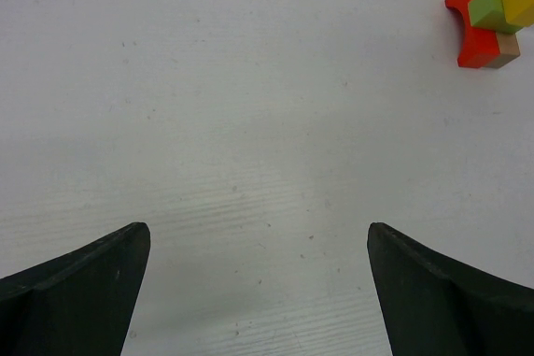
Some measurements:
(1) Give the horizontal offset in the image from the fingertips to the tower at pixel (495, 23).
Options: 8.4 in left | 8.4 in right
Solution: 8.4 in right
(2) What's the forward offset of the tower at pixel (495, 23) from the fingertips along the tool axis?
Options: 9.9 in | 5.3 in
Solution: 9.9 in
